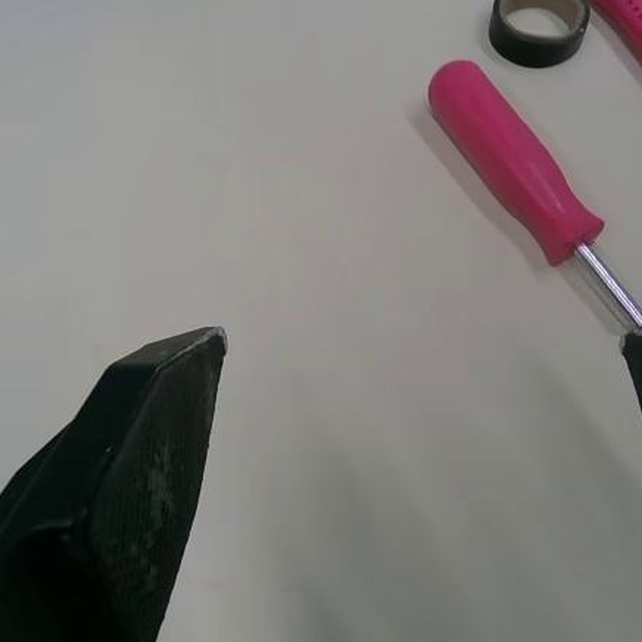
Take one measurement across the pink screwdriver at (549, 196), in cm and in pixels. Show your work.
Physical size ≈ 2.0 cm
Edge pixels: (520, 220), (566, 183)
Size in pixels = sqrt((566 - 520)^2 + (220 - 183)^2) = 59 px
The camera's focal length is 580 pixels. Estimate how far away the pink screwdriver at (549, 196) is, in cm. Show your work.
Depth = focal length * physical size / size in pixels = 580 * 2.0 / 59 = 19.7 cm
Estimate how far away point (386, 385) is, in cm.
18.2
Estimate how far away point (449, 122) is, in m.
0.218
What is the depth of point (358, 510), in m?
0.163
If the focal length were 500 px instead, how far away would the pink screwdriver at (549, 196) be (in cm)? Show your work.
Depth = focal length * physical size / size in pixels = 500 * 2.0 / 59 = 16.9 cm
